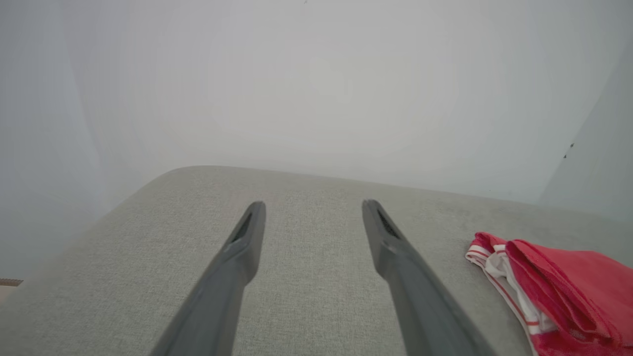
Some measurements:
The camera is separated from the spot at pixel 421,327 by 5 cm.
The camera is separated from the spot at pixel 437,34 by 45 cm.
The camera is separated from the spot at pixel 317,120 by 53 cm.
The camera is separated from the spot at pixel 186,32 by 46 cm.
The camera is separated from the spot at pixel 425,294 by 6 cm.
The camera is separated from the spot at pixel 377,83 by 50 cm.
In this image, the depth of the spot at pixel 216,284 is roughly 7 cm.
